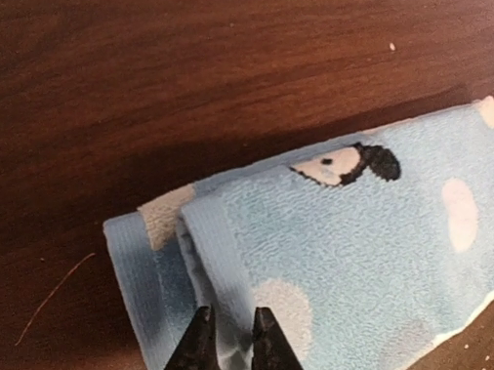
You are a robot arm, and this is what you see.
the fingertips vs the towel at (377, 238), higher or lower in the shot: lower
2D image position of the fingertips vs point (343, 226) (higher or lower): lower
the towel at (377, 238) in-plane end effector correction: right 0.060 metres, up 0.001 metres
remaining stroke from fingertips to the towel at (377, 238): 0.037 metres
